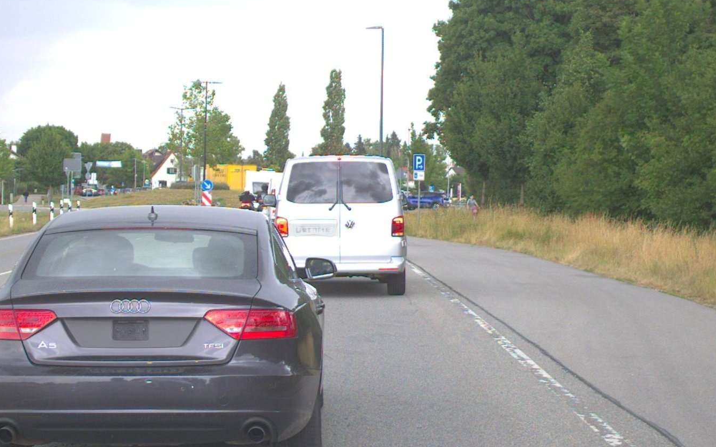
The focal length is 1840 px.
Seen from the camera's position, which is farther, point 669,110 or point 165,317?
point 669,110

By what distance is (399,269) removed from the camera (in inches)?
981

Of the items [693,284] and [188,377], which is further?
[693,284]

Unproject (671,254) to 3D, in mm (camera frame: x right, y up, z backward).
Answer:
(6167, -612, -36133)

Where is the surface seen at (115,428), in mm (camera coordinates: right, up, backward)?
(-1122, -941, -8493)

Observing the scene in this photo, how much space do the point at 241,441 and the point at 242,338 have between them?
19.0 inches

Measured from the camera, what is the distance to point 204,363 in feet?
28.2

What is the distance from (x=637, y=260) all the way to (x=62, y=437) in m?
30.8

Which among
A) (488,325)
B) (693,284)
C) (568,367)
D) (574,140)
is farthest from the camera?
(574,140)

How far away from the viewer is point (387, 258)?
24.9 metres

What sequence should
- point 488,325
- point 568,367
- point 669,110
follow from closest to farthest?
point 568,367 < point 488,325 < point 669,110

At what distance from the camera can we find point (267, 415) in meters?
8.57

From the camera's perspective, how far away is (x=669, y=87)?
52.2 meters

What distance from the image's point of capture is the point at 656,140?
52.5 meters

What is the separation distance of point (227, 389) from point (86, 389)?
25.9 inches

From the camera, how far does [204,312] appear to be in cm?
859

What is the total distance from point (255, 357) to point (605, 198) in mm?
47145

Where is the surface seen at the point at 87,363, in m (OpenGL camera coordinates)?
(-1.26, -0.65, -8.55)

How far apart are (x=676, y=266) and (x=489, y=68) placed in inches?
1825

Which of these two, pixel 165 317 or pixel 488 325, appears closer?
pixel 165 317

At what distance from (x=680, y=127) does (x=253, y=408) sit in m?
43.9

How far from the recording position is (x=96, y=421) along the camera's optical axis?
851cm

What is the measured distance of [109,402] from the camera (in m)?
8.51
